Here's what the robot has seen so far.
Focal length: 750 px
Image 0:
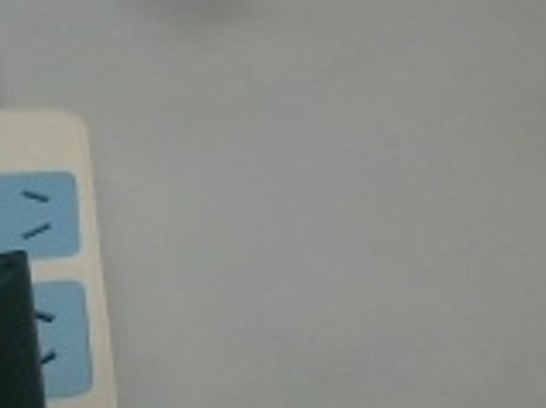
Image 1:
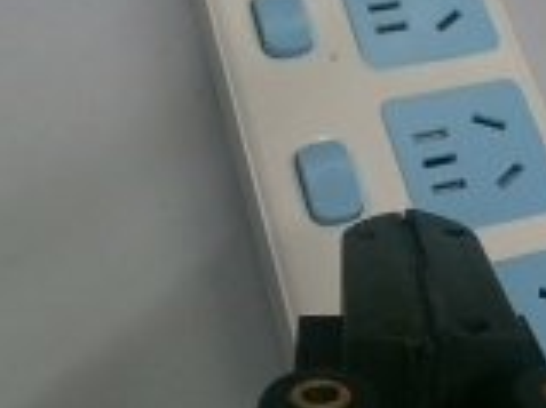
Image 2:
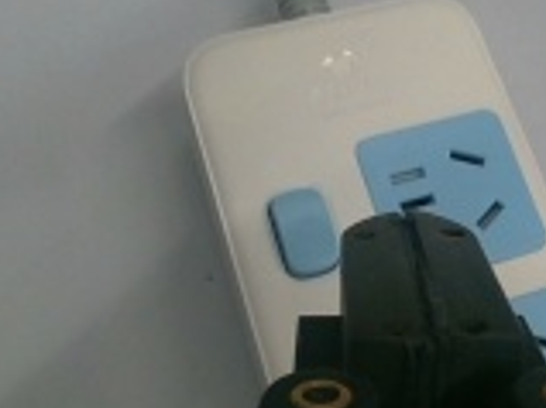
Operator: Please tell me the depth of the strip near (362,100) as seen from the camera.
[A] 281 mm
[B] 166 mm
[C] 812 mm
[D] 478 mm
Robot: [B] 166 mm
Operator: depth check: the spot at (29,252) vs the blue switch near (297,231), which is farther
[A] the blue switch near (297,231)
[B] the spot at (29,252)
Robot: [B] the spot at (29,252)
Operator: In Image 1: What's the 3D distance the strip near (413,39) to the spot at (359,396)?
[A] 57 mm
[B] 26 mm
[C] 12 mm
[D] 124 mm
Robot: [D] 124 mm
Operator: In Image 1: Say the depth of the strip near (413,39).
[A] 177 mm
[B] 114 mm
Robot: [A] 177 mm
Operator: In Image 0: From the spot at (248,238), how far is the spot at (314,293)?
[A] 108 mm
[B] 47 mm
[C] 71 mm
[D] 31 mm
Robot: [D] 31 mm
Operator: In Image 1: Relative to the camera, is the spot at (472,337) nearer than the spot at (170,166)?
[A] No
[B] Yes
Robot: [B] Yes
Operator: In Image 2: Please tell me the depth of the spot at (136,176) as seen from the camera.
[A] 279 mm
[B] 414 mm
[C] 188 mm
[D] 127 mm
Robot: [C] 188 mm
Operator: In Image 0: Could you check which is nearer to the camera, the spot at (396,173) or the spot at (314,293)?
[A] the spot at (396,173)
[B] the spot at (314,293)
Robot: [B] the spot at (314,293)
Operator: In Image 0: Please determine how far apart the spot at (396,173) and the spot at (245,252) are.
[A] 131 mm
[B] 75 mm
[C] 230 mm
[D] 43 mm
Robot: [B] 75 mm
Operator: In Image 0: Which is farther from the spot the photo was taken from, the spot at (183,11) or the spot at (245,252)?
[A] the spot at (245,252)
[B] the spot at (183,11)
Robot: [B] the spot at (183,11)
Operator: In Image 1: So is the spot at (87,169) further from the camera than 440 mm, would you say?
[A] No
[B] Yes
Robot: [A] No
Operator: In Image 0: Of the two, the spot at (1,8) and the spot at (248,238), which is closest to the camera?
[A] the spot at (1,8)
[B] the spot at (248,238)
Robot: [B] the spot at (248,238)
